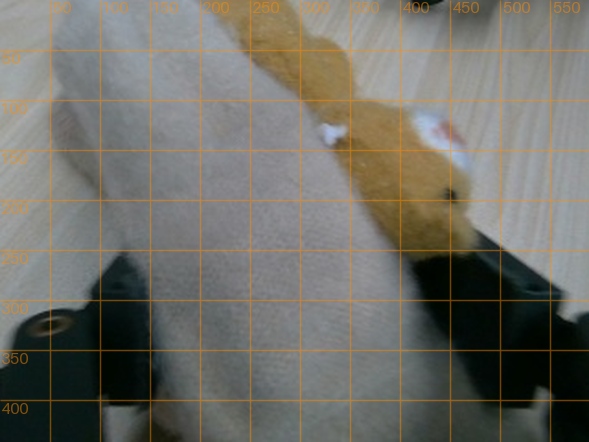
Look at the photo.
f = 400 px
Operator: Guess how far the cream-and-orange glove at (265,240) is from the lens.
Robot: Looks like 7cm.
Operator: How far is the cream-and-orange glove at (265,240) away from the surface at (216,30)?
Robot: It comes to 5cm.
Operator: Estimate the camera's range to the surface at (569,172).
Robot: The depth is 15cm.
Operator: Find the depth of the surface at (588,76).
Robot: Maybe 18cm.
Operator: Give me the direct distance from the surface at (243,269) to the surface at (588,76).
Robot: Around 19cm.
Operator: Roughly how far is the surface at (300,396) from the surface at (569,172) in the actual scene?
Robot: That's roughly 14cm.
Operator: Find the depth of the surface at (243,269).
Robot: About 7cm.
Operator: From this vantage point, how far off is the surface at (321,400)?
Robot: Close to 7cm.
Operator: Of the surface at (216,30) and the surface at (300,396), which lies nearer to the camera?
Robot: Going with the surface at (300,396).
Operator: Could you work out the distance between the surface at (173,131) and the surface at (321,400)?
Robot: approx 6cm
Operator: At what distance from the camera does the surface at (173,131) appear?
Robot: Close to 8cm.
